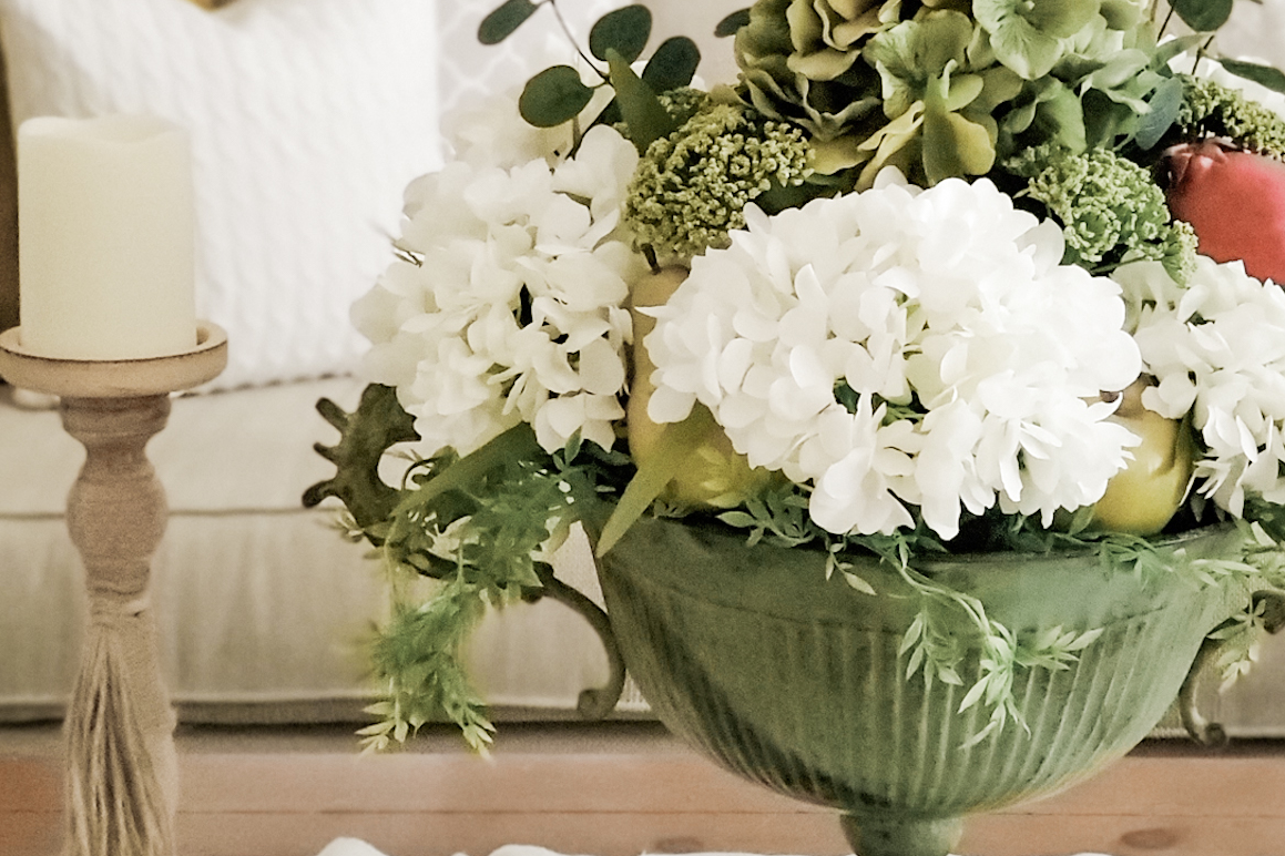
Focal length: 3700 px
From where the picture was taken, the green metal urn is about 1.74 m away.
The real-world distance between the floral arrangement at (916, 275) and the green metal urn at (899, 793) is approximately 0.27 m.
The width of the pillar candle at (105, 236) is 0.08 m.
